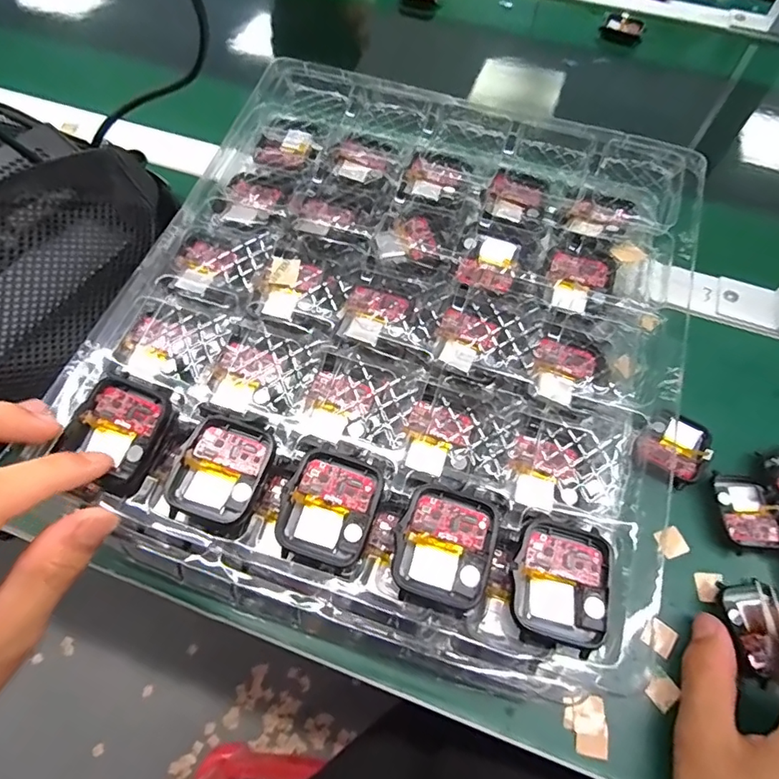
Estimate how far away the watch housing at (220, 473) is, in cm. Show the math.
Opposite edges: (246, 424), (203, 524)
Actual span ≈ 4.7 cm
Span in the image = √((246 − 203)² + (524 − 424)²) = 109 px
Focal length ≈ 500 px
Distance from the camera = focal length × actual span ÷ span in the image = 500 × 4.7 ÷ 109 = 21.6 cm
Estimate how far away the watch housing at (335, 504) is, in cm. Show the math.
Opposite edges: (344, 458), (309, 564)
Actual span ≈ 4.7 cm
Span in the image = √((344 − 309)² + (564 − 458)²) = 112 px
Distance from the camera = focal length × actual span ÷ span in the image = 500 × 4.7 ÷ 112 = 21.0 cm
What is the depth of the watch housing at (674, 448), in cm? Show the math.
Opposite edges: (647, 427), (703, 470)
Actual span ≈ 4.4 cm
Span in the image = √((703 − 647)² + (470 − 427)²) = 71 px
Distance from the camera = focal length × actual span ÷ span in the image = 500 × 4.4 ÷ 71 = 31.0 cm
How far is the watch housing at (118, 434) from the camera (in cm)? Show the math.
Opposite edges: (160, 388), (97, 486)
Actual span ≈ 5.1 cm
Span in the image = √((160 − 97)² + (486 − 388)²) = 117 px
Distance from the camera = focal length × actual span ÷ span in the image = 500 × 5.1 ÷ 117 = 21.8 cm
